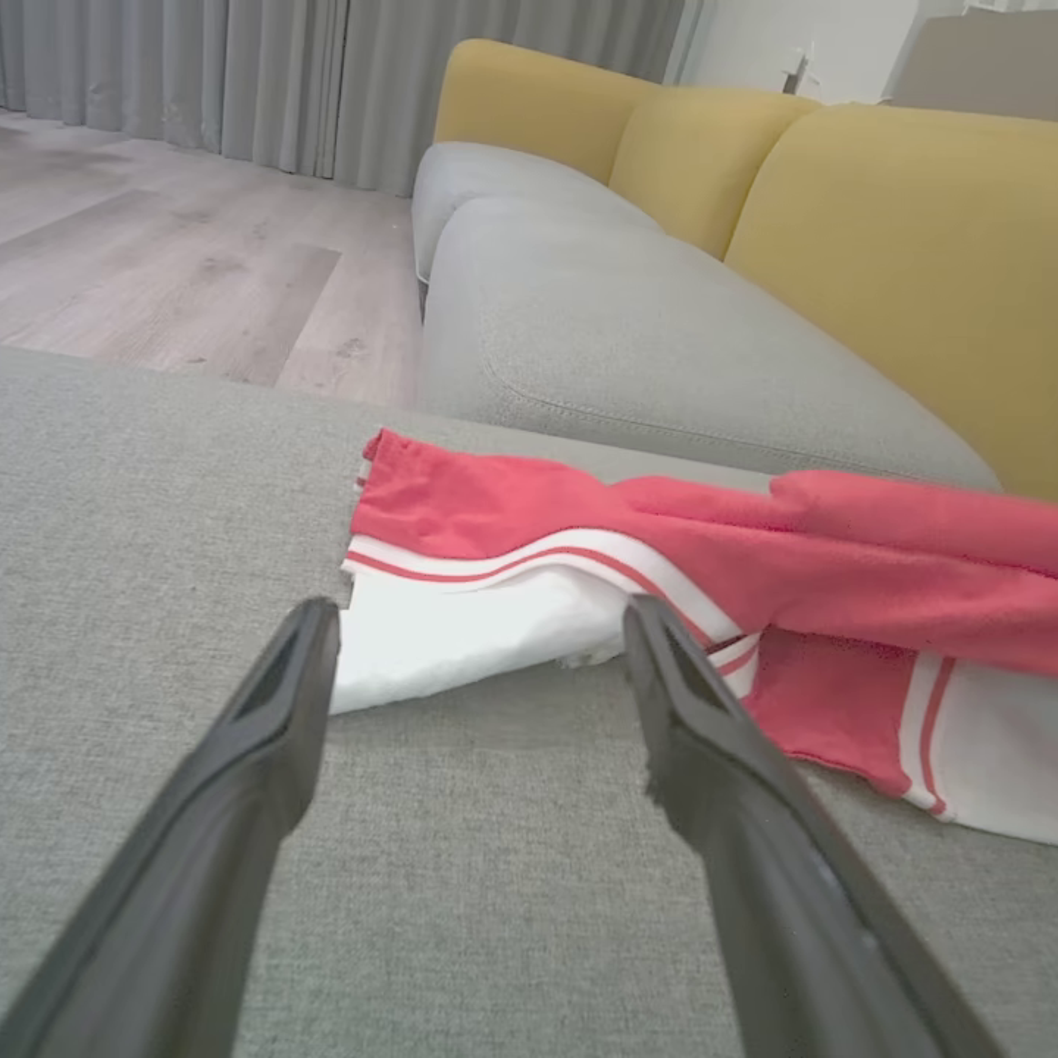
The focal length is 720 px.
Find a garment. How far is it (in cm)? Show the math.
Location: (930, 622)
Edges: (857, 771), (907, 482)
Size in the image = √((907 - 857)² + (771 - 482)²) = 293 px
Actual size ≈ 9.6 cm
Distance from the camera = focal length · actual size / size in the image = 720 · 9.6 / 293 = 23.6 cm
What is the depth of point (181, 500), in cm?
27.9
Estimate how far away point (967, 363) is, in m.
0.84
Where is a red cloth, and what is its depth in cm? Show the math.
Location: (885, 567)
Edges: (868, 776), (908, 482)
Size in the image = √((908 - 868)² + (776 - 482)²) = 297 px
Actual size ≈ 9.7 cm
Distance from the camera = focal length · actual size / size in the image = 720 · 9.7 / 297 = 23.5 cm
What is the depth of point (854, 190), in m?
1.13
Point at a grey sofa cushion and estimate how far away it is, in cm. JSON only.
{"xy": [604, 340], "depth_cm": 68.5}
